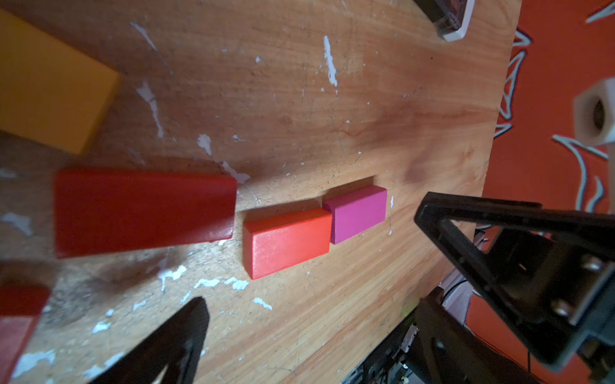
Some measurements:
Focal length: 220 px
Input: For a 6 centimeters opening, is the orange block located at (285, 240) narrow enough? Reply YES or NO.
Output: YES
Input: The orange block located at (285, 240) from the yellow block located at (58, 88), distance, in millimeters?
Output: approx 106 millimeters
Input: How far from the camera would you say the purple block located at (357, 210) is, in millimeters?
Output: It's about 164 millimeters away.
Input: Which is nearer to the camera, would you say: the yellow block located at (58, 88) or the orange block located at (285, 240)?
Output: The yellow block, by the look of it.
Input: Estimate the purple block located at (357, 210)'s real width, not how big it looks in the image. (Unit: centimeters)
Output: 3.1 centimeters wide.
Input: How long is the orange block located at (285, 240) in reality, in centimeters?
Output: Maybe 5.9 centimeters.
